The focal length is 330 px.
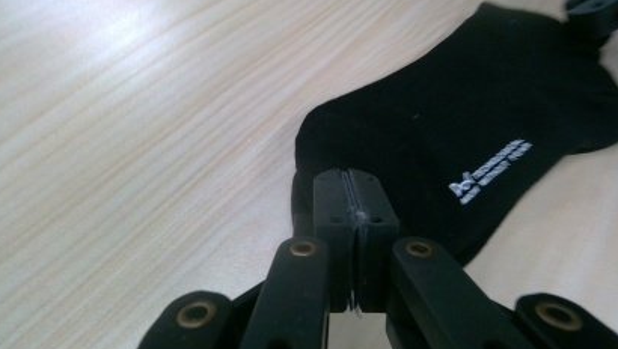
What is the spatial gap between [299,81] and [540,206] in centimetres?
13.0

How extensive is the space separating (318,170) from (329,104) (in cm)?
4.4

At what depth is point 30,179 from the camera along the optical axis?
0.453 ft

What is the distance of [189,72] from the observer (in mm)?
167

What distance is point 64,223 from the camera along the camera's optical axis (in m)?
0.132

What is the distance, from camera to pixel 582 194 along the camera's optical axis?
0.500 ft

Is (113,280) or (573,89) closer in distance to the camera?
(113,280)

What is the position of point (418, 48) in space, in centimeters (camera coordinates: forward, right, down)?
(18.5, 6.2, -7.1)

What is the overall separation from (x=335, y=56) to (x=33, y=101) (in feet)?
0.487

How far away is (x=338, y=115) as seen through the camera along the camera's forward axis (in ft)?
0.525

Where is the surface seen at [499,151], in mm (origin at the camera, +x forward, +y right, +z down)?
(152, 89, -11)

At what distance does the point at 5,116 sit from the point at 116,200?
7.0 cm

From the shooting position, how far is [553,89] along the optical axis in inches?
6.83

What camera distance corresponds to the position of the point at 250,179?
0.476 feet

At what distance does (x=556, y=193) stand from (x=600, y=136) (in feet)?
0.143

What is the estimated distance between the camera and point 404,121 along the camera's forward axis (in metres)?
0.160

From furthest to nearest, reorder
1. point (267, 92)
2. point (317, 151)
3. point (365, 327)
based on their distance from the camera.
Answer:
point (267, 92) > point (317, 151) > point (365, 327)

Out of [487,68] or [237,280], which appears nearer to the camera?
[237,280]

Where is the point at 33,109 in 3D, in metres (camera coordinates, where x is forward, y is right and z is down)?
(0.152, -0.128, -0.031)

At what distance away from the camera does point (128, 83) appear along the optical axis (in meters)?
0.162

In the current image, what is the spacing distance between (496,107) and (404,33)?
0.067 meters

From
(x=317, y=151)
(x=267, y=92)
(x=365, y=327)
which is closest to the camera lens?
(x=365, y=327)
